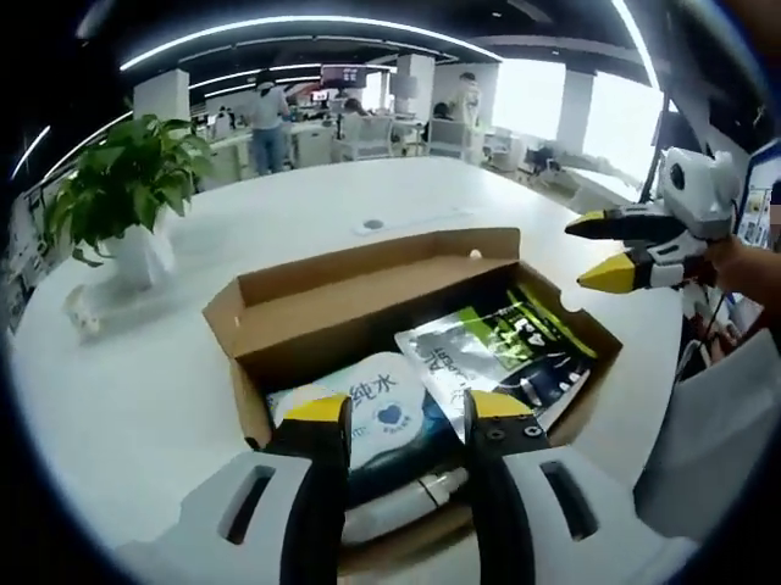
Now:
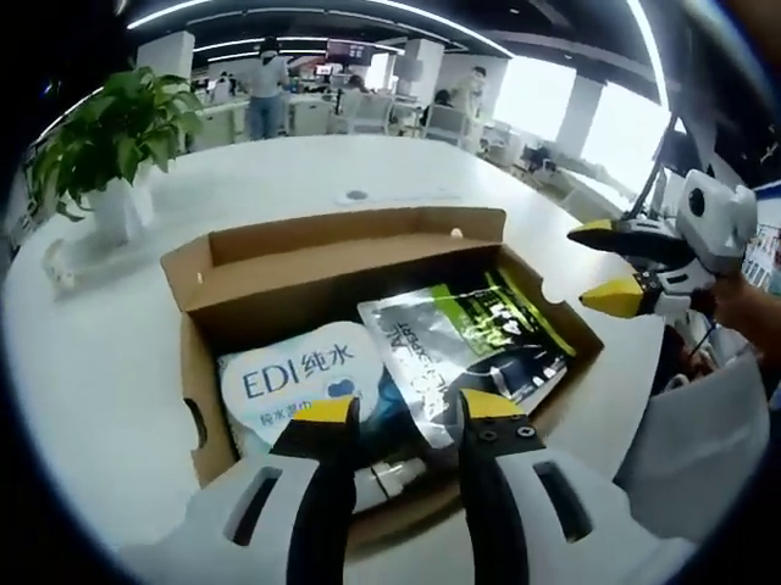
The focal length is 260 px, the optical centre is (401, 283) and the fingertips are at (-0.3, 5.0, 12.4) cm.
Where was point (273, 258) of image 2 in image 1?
[303, 296]
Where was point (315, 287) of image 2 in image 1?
[354, 323]
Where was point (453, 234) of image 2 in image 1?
[472, 256]
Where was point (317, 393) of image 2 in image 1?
[368, 419]
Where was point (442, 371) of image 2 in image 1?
[477, 387]
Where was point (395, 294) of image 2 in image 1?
[427, 321]
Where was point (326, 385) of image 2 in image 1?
[375, 412]
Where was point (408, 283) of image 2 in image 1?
[437, 310]
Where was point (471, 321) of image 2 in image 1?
[498, 338]
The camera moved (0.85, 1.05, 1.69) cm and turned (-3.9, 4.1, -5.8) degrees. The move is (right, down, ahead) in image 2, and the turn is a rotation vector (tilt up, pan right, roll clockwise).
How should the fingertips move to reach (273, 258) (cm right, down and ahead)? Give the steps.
Match in image 1: (303, 296)
Lens distortion: small
Without the rotation = (303, 296) rotated by (3.9, -4.1, 5.8) degrees = (281, 267)
Parallax in y = 267 − 258 = 9 px, too small to triangulate
Depth by eye ≈ 26.6 cm
Right of the camera ≈ -14.3 cm
Down from the camera ≈ -2.8 cm
From the fingertips = (right, down, depth) − fingertips = (-14.3, -2.8, 26.6) − (-0.3, 5.0, 12.4) = (-14.0, -7.8, 14.2) cm
Between the fingers? no
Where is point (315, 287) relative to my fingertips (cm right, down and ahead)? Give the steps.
Match in image 1: (354, 323)
Lens distortion: too large to triangulate
Depth by eye ≈ 17.3 cm
Right of the camera ≈ -5.9 cm
Down from the camera ≈ 0.2 cm
From the fingertips = (right, down, depth) − fingertips = (-5.9, 0.2, 17.3) − (-0.3, 5.0, 12.4) = (-5.6, -4.8, 4.9) cm
Between the fingers? no
